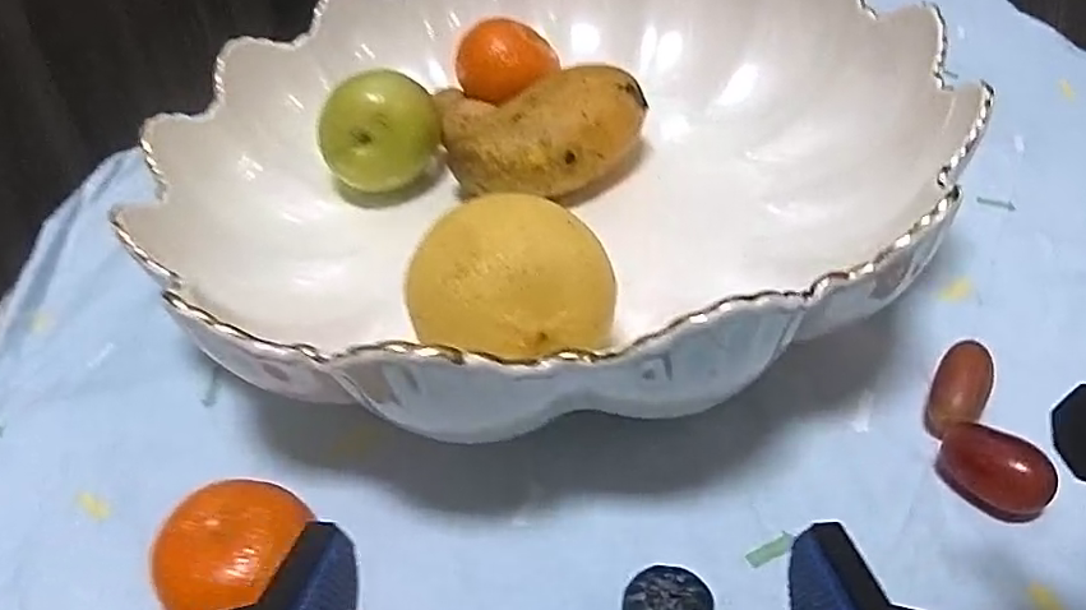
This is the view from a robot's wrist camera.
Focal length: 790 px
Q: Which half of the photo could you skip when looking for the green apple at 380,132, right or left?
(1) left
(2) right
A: 2
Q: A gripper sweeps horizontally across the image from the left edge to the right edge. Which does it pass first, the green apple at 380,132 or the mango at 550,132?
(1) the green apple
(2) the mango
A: 1
